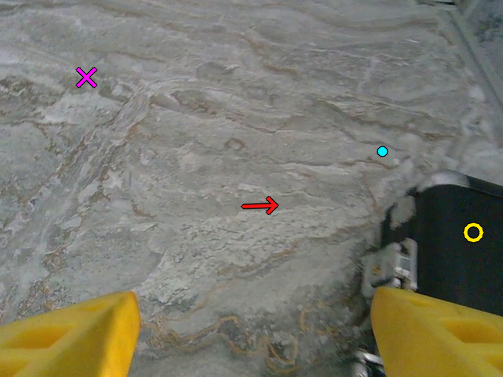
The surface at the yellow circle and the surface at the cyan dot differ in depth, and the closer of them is the surface at the yellow circle.
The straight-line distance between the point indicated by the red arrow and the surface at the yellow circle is 11.1cm.
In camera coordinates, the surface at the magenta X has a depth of 24.3cm.
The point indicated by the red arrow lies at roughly 20.8cm from the camera.
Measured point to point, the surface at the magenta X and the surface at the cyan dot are 24.2cm apart.
